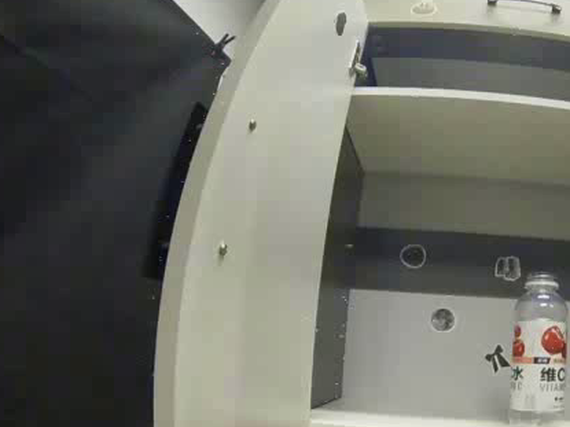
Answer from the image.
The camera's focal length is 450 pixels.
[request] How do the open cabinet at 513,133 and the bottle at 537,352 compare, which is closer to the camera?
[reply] The bottle
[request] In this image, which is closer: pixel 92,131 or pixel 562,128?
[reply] Pixel 562,128
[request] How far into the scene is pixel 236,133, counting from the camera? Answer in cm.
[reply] ~27.3 centimetres
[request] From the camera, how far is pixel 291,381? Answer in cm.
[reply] ~35.9 centimetres
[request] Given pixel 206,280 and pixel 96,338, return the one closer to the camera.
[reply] Pixel 206,280
